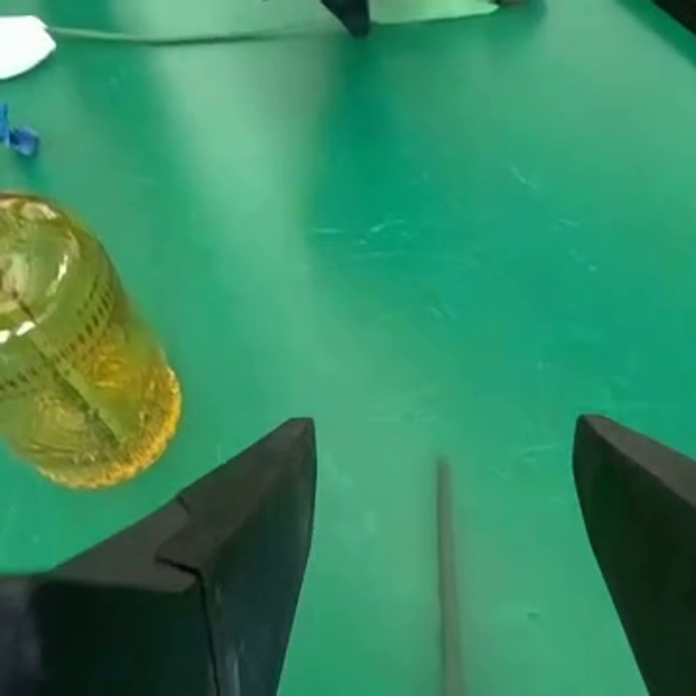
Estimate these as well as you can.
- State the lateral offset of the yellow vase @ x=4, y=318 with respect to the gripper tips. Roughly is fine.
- 11 centimeters left.
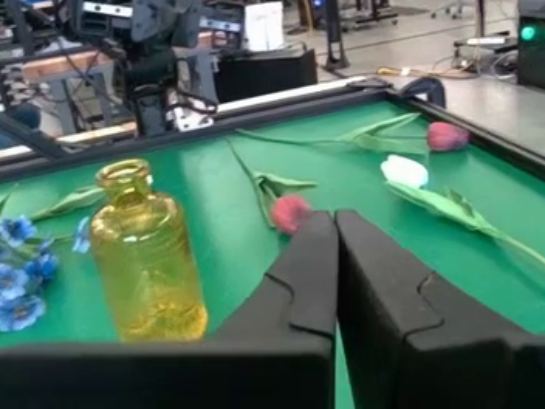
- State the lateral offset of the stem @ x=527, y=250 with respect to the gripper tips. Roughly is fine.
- 18 centimeters right.
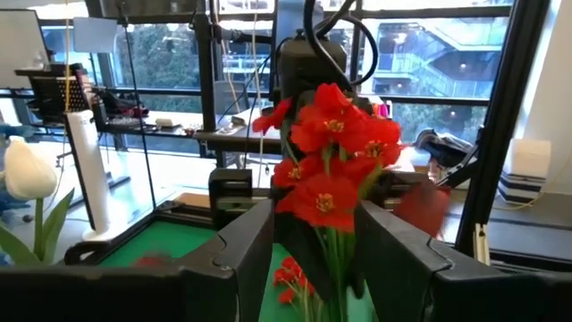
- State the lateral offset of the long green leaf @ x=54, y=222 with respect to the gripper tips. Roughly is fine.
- 21 centimeters left.
